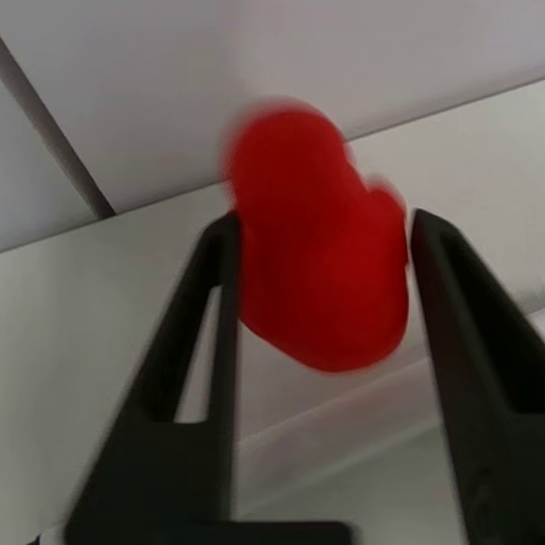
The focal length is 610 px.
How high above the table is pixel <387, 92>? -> roughly 1.6 cm
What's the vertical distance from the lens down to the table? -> roughly 17.0 cm
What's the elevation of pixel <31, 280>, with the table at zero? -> roughly 0.0 cm
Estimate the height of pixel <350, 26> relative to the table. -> roughly 4.8 cm
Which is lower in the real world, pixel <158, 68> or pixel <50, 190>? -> pixel <50, 190>
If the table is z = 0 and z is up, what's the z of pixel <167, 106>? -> roughly 4.0 cm
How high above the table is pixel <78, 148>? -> roughly 3.4 cm
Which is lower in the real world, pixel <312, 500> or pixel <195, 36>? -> pixel <312, 500>
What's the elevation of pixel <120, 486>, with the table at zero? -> roughly 10.0 cm
